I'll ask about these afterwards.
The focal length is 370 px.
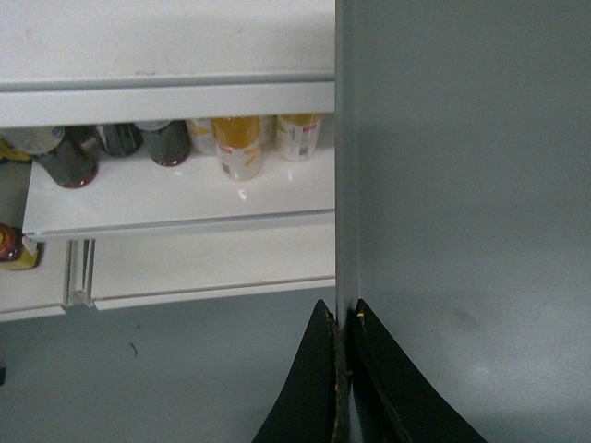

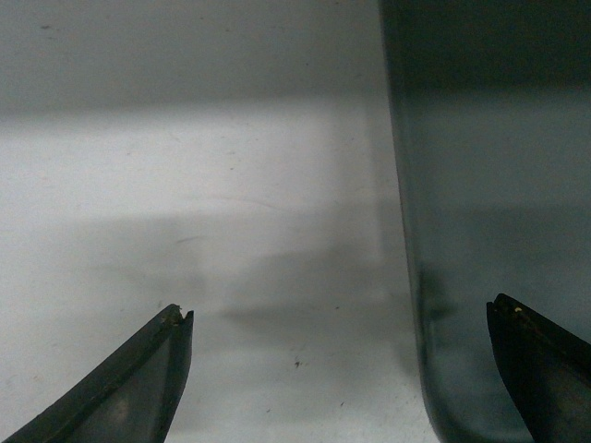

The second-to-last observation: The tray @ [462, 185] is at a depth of 0.118 meters.
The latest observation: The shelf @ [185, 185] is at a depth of 0.126 meters.
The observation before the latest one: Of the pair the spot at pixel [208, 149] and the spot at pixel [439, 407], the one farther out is the spot at pixel [208, 149].
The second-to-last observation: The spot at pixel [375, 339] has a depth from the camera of 0.081 meters.
